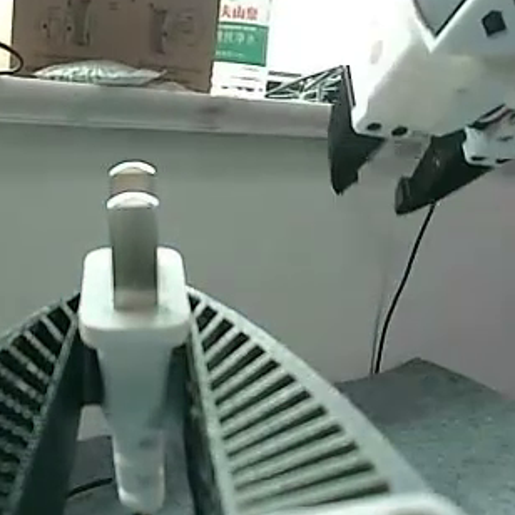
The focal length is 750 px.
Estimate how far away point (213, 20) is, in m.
0.588
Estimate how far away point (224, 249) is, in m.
0.616
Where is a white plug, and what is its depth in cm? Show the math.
Pixel: (132, 293)
Edges: (82, 338), (186, 338)
Span in pixels = 186 - 82 = 104 px
True span ≈ 1.6 cm
Depth = focal length · true span / span in pixels = 750 · 1.6 / 104 = 11.5 cm
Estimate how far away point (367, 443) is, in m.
0.088
